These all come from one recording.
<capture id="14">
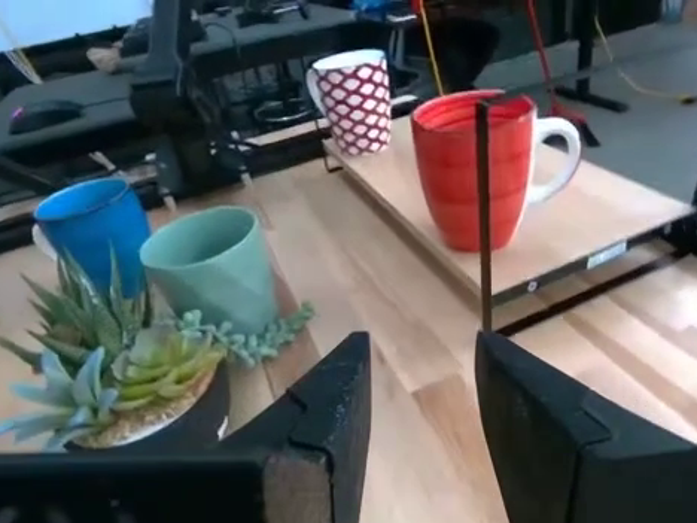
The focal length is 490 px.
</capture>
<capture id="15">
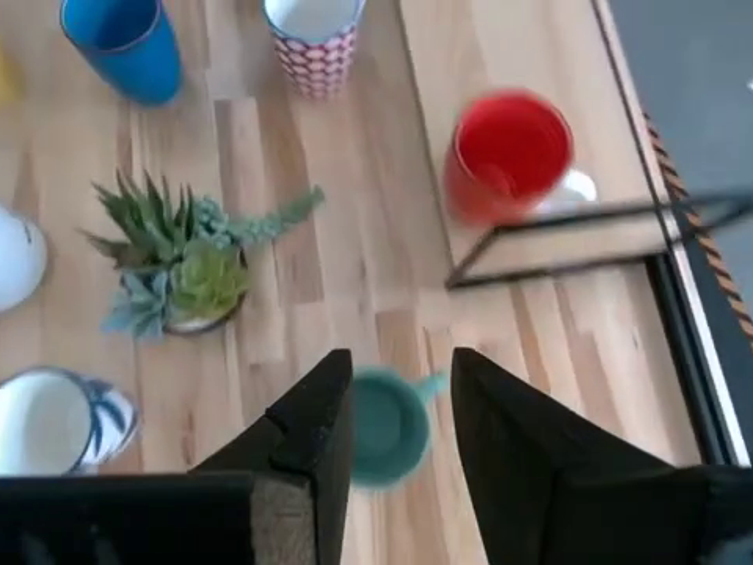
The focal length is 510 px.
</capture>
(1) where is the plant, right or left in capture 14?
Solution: Left
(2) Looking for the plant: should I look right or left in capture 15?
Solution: Left
